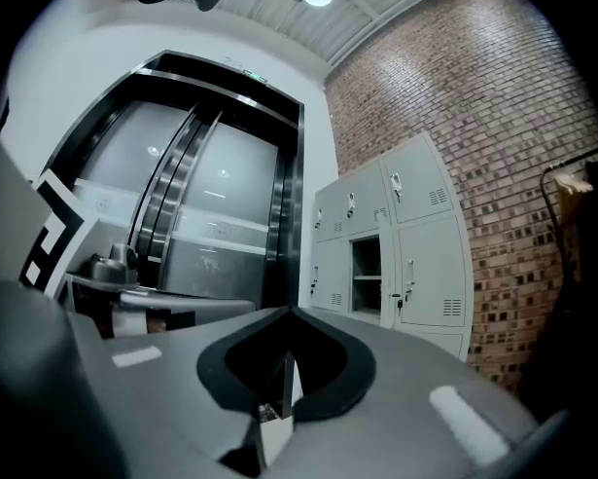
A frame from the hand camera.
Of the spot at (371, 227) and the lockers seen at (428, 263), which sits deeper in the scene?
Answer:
The spot at (371, 227).
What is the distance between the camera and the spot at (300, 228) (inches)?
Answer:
It's about 42.7 in away.
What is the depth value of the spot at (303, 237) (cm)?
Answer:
About 109.0 cm.
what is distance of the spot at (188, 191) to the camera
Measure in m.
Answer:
I'd say 0.857 m.
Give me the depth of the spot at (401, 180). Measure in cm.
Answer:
Maybe 63.1 cm.
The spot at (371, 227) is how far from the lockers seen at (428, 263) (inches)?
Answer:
Approximately 13.0 in.
